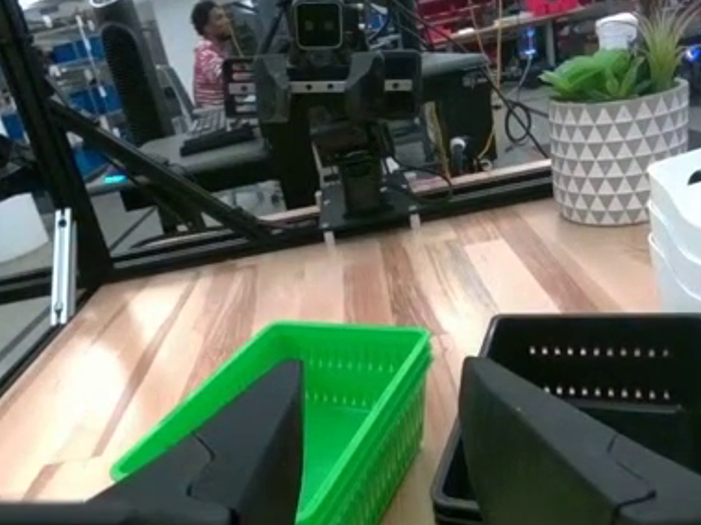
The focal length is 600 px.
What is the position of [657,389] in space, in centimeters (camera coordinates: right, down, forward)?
(17.2, 7.1, 33.8)

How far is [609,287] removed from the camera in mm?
513

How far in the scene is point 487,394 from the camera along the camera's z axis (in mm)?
89

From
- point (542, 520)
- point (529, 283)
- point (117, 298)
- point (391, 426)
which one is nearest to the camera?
point (542, 520)

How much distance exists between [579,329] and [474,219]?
42.0 cm

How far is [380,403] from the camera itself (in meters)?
0.297

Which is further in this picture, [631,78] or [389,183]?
[389,183]

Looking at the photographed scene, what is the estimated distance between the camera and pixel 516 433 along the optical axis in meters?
0.079

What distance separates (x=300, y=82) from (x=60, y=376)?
0.382m

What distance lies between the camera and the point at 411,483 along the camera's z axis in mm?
342

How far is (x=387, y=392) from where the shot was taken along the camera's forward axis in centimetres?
30.4

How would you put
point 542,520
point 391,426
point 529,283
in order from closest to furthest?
1. point 542,520
2. point 391,426
3. point 529,283

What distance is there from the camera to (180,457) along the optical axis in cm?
6.7

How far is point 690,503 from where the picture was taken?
57mm

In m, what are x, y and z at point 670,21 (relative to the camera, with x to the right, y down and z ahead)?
(0.317, -0.239, 0.611)

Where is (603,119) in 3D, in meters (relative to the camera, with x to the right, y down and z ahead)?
(0.250, -0.142, 0.606)

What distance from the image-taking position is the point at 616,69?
610 mm

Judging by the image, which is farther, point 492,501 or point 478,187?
point 478,187

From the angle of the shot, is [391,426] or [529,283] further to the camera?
[529,283]

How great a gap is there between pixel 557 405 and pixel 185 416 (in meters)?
0.274

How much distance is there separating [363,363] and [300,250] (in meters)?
0.430

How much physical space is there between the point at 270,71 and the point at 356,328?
29.6 centimetres

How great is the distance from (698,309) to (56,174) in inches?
29.07
